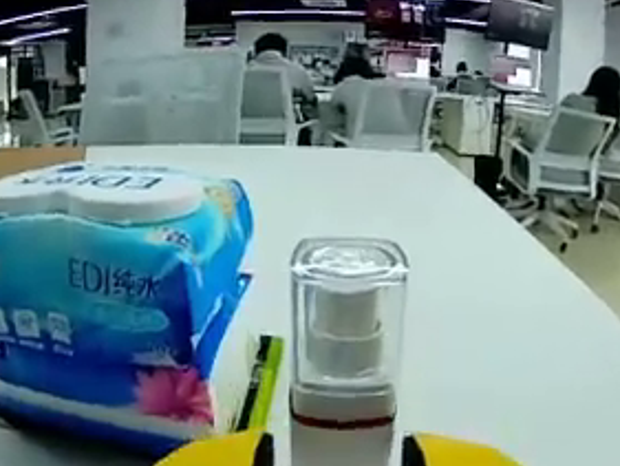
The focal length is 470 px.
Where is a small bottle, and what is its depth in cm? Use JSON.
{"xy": [351, 279], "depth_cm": 10.5}
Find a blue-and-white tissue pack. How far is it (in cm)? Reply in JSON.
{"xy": [91, 283], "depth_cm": 15.6}
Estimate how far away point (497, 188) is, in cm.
327.7
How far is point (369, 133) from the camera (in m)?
2.467
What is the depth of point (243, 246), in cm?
22.6
